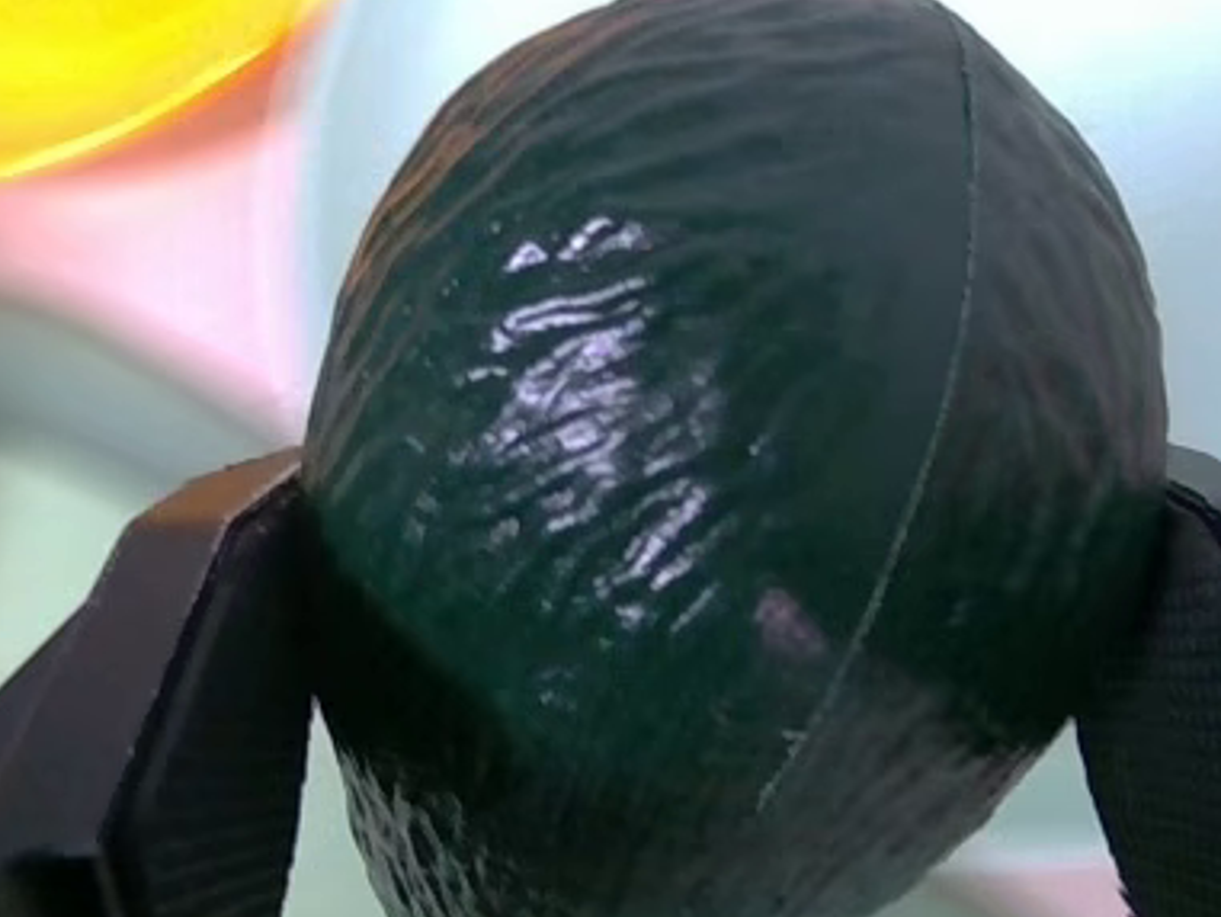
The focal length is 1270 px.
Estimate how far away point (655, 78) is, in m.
0.079
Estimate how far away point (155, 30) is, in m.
0.235
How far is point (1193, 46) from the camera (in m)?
0.173
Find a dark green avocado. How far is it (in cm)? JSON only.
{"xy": [738, 437], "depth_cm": 6.8}
